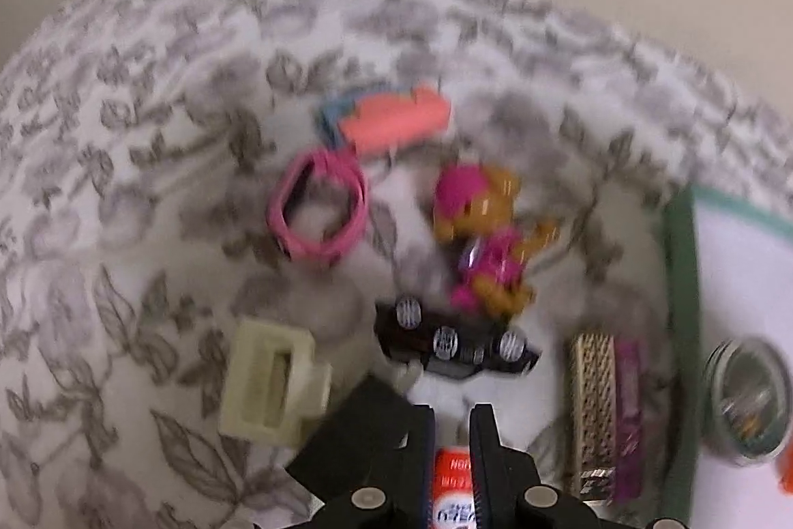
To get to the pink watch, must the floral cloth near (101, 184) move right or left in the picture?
right
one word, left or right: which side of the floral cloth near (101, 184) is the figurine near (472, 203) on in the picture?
right
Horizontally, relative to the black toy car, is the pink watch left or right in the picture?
left
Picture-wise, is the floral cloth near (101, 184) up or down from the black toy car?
up
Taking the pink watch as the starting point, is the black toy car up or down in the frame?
down
